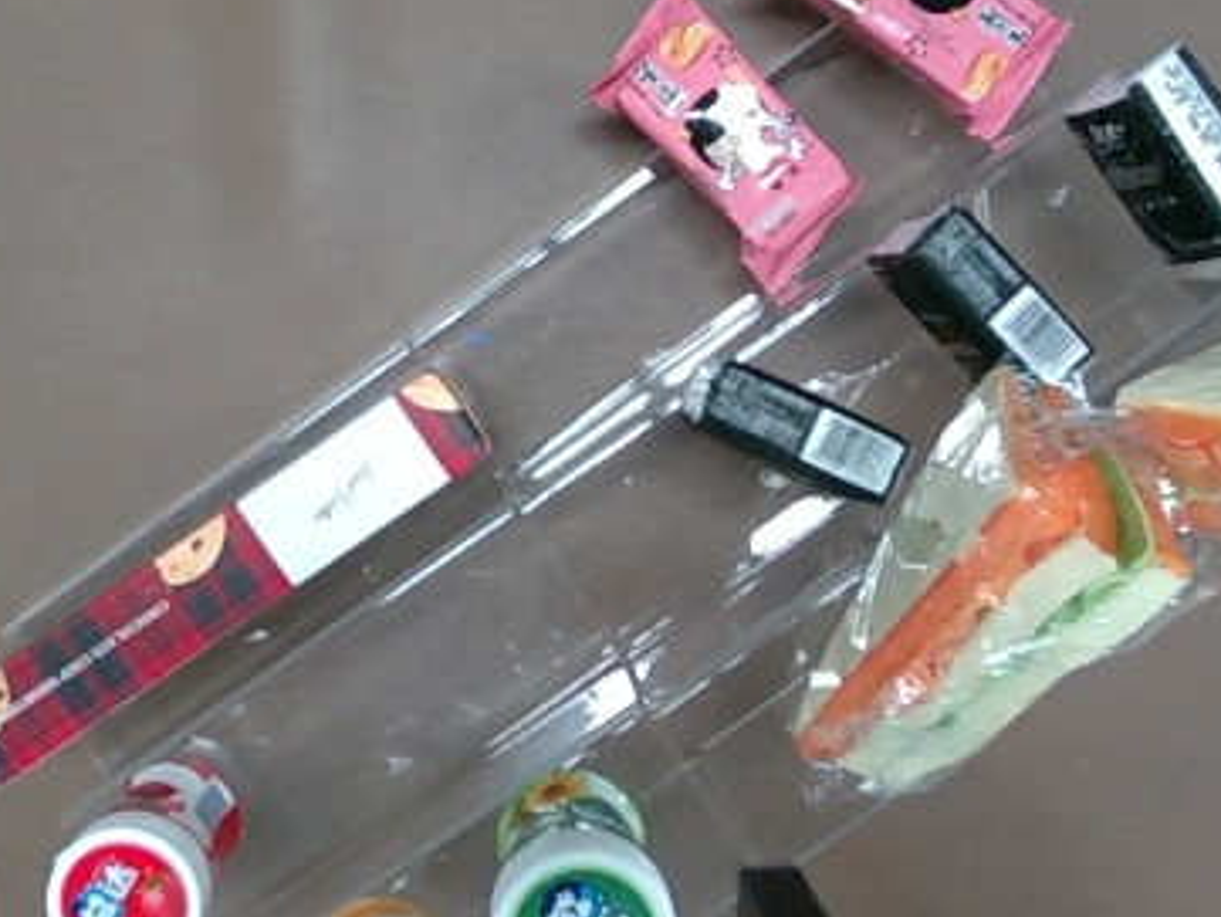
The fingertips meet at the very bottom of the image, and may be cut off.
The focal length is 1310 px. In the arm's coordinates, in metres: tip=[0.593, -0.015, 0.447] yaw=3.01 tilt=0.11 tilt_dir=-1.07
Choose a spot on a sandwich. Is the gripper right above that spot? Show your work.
Sandwich: pixel (1029, 553)
Going straight down, the gripper lands at: (502, 508)
Offset right in the image ≈ 0.155 m
Offset up in the image ≈ 0.007 m (measured parallel to the ground, though from here the point appears below the landing spot)
Image right, in the arm's axes = (cos(yaw), sin(yaw)) = (cos(3.01), sin(3.01)) = (-0.991, 0.131)
Image up, in the arm's axes = (-sin(yaw), cos(yaw)) = (-0.131, -0.991)
Move = offset right · image right + offset up · image up = 0.155 · (-0.991, 0.131) + 0.007 · (-0.131, -0.991) = (-0.155, 0.013) m
New position = tip + move = (0.593, -0.015) + (-0.155, 0.013) = (0.438, -0.002) m
Distance to move = √((-0.155)² + 0.013²) = 0.156 m
Lined up (within 0.02 m)? 0.156 ≥ 0.02, so no
